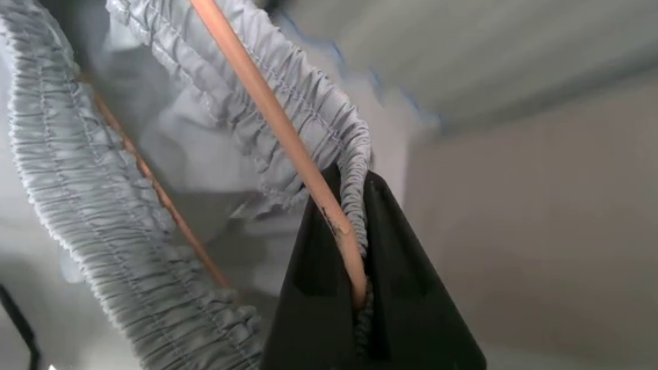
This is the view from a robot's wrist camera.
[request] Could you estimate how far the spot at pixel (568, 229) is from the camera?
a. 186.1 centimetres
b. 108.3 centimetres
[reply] b
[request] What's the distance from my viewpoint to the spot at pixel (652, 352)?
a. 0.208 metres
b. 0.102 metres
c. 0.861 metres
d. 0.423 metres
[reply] c
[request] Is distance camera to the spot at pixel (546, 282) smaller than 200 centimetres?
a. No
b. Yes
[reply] b
